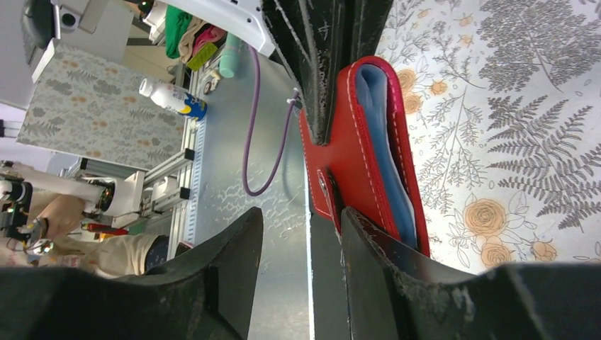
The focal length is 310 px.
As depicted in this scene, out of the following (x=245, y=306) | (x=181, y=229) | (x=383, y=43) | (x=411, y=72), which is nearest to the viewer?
(x=245, y=306)

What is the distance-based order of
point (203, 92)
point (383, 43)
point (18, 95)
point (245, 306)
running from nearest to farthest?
point (245, 306), point (383, 43), point (203, 92), point (18, 95)

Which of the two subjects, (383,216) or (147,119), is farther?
(147,119)

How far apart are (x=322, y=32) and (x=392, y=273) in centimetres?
9.5

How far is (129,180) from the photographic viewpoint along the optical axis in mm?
949

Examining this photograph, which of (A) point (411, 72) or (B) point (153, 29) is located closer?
(A) point (411, 72)

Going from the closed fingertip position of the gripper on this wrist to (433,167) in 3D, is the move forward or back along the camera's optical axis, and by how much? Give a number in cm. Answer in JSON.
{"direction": "forward", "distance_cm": 22.3}

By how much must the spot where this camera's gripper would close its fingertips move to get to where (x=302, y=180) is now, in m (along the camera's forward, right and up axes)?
(0.363, -0.001, 0.007)

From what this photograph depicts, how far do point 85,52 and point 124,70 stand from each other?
236mm

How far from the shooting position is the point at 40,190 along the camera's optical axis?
2.543ft

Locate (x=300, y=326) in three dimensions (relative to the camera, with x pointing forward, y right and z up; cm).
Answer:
(43.7, -0.4, -21.9)

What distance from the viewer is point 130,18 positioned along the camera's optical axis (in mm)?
2406

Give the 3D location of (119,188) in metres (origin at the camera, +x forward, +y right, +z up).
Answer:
(0.915, -0.553, -0.044)

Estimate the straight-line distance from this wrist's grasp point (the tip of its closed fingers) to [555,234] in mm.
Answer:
270

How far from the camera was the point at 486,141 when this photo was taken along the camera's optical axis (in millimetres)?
340

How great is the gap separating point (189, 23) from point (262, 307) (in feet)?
2.464

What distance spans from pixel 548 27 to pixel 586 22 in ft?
0.099

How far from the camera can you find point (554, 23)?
0.325 m

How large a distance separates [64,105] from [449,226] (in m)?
2.225

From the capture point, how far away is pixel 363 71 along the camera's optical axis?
0.344ft

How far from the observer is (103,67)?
2020 mm

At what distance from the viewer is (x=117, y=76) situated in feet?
6.806

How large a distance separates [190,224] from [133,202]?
1.015 ft

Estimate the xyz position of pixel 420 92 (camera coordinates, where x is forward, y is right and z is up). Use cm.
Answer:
(41.1, 15.8, 10.9)

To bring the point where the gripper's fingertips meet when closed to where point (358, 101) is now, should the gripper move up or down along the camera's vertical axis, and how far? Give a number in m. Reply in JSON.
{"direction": "up", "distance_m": 0.043}

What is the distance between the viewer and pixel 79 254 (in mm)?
879
